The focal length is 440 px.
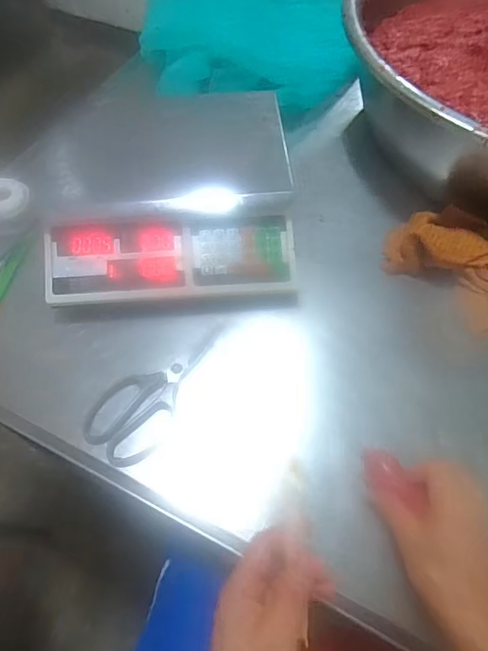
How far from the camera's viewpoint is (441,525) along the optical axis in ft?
1.27

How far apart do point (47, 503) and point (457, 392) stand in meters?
1.03

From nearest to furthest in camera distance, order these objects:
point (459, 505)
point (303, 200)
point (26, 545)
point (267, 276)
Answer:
point (459, 505), point (267, 276), point (303, 200), point (26, 545)

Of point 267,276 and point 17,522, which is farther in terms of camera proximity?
point 17,522

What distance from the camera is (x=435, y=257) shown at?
57.0 cm

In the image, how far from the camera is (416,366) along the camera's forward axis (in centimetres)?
56.2

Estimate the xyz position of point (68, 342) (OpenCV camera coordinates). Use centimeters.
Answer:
(-22.0, 2.1, 55.5)

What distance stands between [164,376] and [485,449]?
377mm

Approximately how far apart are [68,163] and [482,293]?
560 millimetres

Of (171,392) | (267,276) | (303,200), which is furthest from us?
(303,200)

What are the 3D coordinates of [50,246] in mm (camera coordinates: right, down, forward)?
(-243, -100, 555)

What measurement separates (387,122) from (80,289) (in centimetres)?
50.7

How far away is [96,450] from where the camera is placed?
49.1 cm

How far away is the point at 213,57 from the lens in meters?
0.74

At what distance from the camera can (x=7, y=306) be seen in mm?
576

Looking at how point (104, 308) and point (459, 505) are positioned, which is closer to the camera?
point (459, 505)

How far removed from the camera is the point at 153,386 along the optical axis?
1.721 feet

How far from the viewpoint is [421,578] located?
0.38 m

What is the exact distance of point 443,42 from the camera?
0.73m

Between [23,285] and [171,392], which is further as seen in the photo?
[23,285]

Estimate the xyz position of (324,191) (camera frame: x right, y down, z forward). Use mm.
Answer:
(129, -214, 704)

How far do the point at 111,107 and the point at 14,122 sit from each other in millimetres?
1582

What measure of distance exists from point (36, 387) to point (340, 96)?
72.6 centimetres
